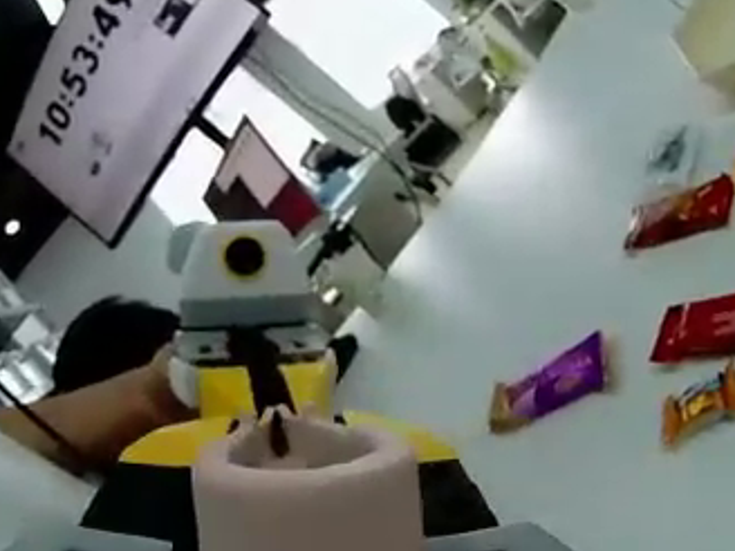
(1) How far do you reckon the purple packet near (550, 384) is from the clock screen near (124, 77) in m? Tell me briefly.
Solution: Best guess: 0.824 m.
(2) what is distance of the purple packet near (550, 384) to the camera
[m] Tell me briefly.
Solution: I'd estimate 0.260 m.
(3) Point (554, 12) closer than 2 m to the lens? True or false?
Solution: False
(4) How much distance separates the camera from point (178, 187) in m? Tell me briefly.
Solution: I'd estimate 4.302 m.
(5) how much farther is the clock screen near (124, 77) compared to point (601, 90)
[m] Tell me briefly.
Solution: 0.220 m more distance.
